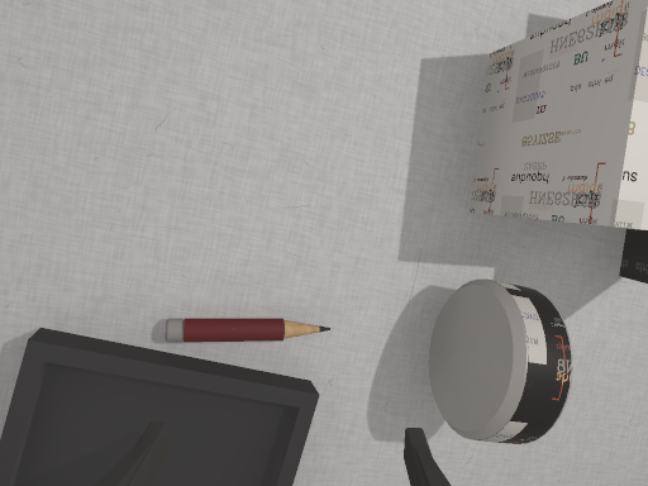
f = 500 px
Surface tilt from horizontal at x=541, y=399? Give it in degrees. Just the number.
7
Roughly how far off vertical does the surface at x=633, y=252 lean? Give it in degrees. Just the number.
17
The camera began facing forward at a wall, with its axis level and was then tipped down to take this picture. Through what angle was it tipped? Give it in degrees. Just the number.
73
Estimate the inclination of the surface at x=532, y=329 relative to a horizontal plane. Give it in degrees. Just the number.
37
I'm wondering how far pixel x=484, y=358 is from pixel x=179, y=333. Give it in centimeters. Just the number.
16
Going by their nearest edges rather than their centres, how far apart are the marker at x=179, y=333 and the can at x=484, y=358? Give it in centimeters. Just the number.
7
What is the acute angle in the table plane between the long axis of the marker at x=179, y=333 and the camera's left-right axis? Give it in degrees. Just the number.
4
